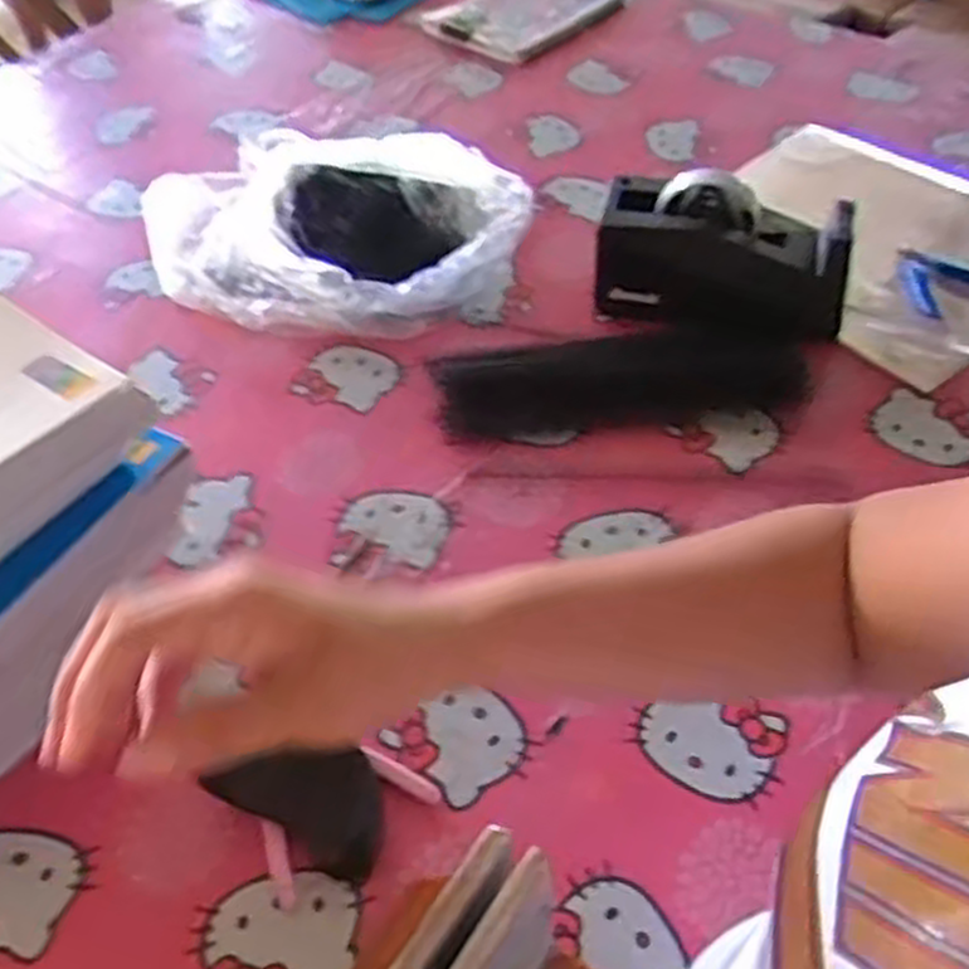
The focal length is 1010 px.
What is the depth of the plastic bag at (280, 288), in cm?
89.7
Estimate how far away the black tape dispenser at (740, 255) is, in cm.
81.3
